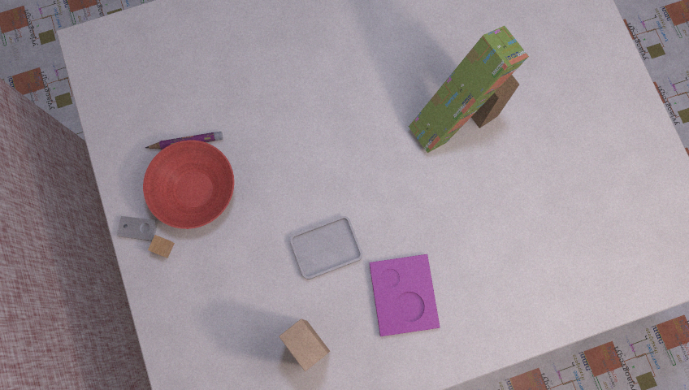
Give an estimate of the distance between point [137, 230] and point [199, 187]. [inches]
5.0 in
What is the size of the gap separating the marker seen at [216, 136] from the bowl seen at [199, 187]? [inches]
1.1 in
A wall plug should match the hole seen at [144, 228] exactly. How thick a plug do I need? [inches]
0.7 in
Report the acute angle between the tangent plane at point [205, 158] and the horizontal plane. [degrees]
44°
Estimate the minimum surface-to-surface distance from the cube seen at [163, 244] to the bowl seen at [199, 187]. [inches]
1.1 in
